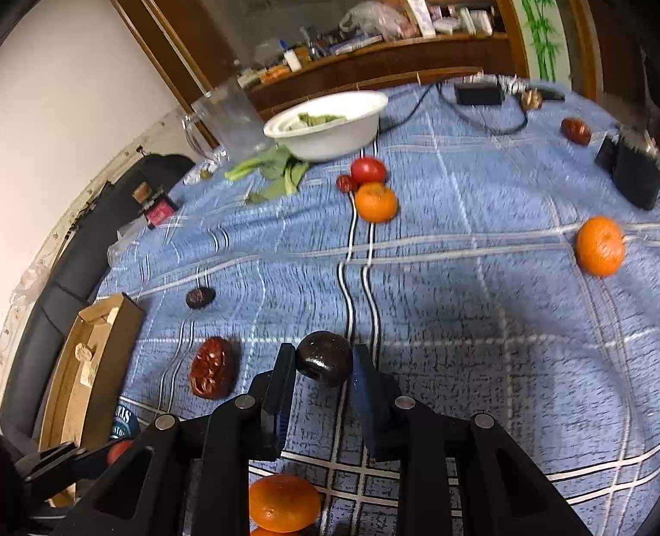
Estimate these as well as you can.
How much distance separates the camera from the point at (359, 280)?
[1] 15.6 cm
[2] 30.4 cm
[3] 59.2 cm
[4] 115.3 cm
[1] 15.6 cm
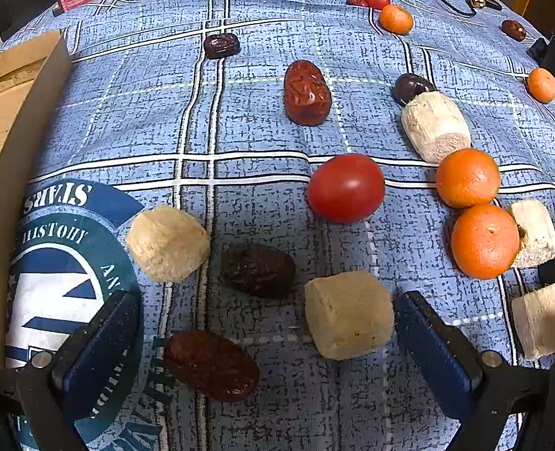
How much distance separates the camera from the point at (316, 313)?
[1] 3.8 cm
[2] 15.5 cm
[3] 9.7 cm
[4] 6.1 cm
[3] 9.7 cm
